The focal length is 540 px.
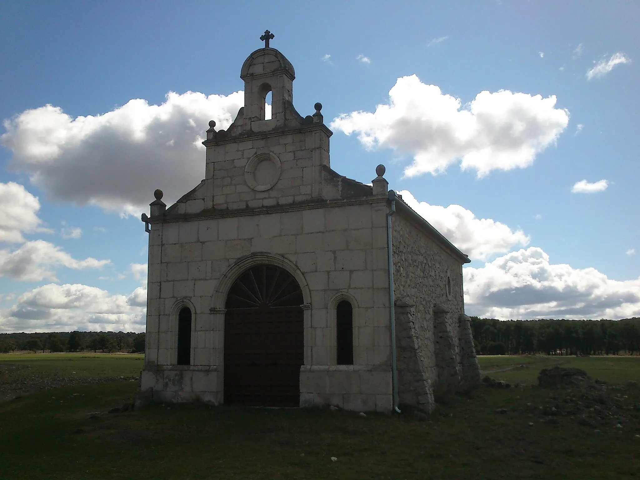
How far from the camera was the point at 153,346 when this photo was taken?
15.4m

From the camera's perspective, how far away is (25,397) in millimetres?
18297

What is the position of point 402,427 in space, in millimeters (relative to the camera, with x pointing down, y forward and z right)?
(3974, 11500, 1757)

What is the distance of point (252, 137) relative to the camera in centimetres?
1553

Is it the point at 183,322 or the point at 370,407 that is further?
the point at 183,322

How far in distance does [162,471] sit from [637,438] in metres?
8.89

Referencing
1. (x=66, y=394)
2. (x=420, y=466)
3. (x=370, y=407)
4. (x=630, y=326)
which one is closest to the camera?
(x=420, y=466)

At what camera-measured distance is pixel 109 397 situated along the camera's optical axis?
17.7m

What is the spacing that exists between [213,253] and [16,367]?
28.4m

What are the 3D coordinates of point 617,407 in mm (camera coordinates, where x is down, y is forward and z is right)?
(4209, 13633, 7481)

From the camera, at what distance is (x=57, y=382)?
1029 inches

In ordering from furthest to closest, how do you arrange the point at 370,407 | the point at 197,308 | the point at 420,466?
1. the point at 197,308
2. the point at 370,407
3. the point at 420,466

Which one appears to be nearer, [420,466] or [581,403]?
[420,466]

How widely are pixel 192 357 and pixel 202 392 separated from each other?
40.3 inches

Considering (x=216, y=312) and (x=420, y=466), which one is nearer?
(x=420, y=466)

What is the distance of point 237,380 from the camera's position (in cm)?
1461

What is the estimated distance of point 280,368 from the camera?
46.7ft

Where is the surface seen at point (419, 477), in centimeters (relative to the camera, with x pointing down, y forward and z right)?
(357, 819, 150)

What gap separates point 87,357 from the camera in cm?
6184

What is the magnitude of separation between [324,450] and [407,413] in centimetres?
349

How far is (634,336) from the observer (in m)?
61.8

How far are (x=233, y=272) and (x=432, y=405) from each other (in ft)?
20.6

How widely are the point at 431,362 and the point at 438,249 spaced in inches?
195
